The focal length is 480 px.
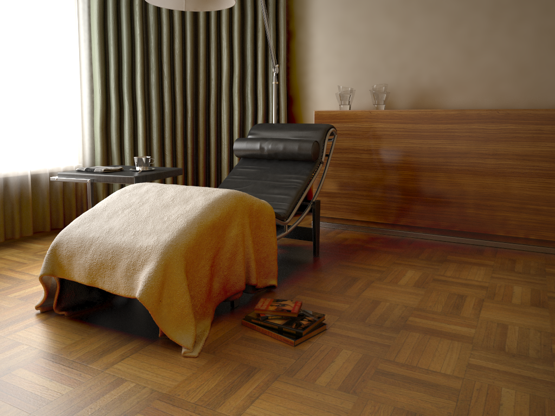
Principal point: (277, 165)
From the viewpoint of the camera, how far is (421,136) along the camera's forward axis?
10.8ft

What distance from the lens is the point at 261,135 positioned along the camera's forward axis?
3.18m

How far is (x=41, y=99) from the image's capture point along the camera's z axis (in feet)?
10.7

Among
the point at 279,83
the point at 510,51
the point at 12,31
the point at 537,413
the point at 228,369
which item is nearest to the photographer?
the point at 537,413

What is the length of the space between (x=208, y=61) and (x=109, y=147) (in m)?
1.04

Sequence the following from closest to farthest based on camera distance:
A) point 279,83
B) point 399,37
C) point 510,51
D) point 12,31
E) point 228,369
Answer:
point 228,369 → point 12,31 → point 510,51 → point 399,37 → point 279,83

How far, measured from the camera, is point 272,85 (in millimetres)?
3945

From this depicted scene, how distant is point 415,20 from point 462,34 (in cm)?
37

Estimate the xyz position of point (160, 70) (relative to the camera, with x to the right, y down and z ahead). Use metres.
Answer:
(-0.91, -0.74, 3.75)

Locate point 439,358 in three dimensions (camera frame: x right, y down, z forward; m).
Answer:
(0.56, 0.67, 1.66)

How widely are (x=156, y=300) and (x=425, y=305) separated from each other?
119cm

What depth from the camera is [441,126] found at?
322 cm

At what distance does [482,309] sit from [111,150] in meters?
2.77

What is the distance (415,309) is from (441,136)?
149 cm

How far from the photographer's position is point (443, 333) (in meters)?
1.85

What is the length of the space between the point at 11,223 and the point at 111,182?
104cm

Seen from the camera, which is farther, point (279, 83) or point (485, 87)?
point (279, 83)

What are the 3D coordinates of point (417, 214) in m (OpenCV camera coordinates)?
(0.97, 0.34, 3.34)

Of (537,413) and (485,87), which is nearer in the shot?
(537,413)

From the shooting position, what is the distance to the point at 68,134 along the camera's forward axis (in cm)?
347

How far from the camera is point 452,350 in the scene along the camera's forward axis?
5.65ft

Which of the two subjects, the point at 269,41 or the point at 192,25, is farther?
the point at 192,25

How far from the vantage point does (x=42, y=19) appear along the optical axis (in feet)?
10.7
